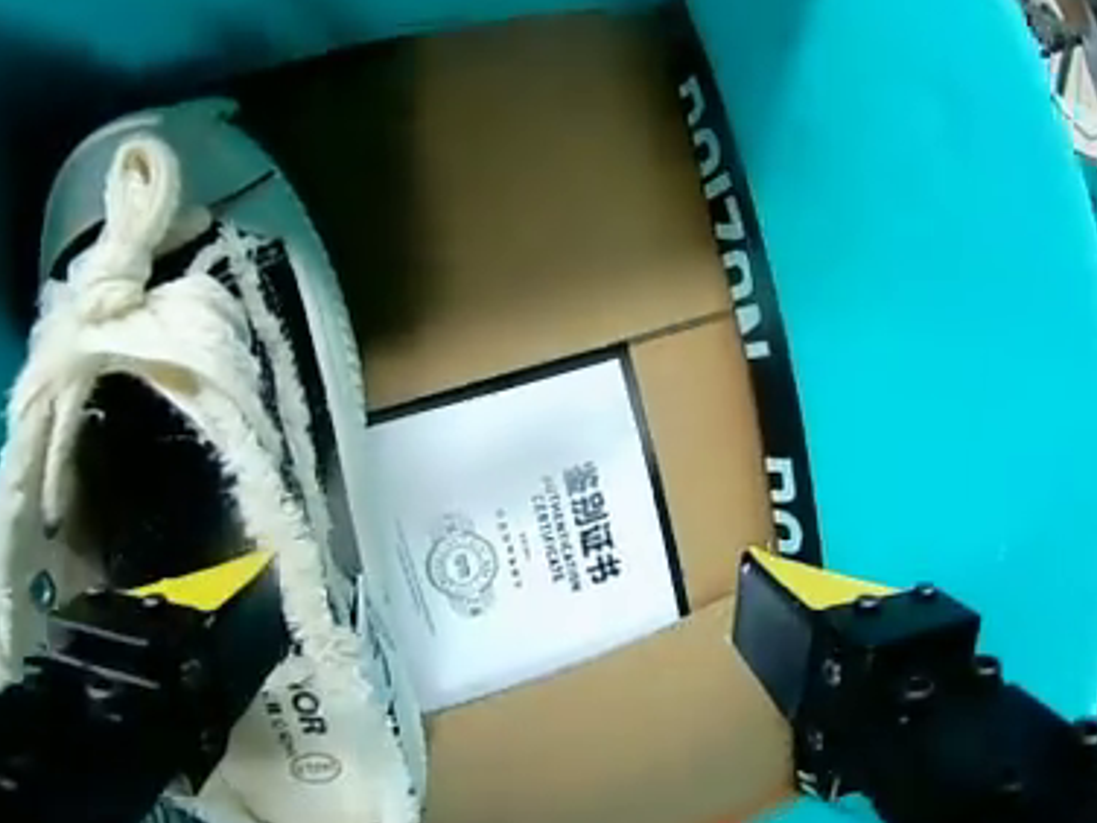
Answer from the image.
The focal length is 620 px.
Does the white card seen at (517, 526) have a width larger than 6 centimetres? yes
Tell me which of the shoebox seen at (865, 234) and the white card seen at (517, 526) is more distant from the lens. the white card
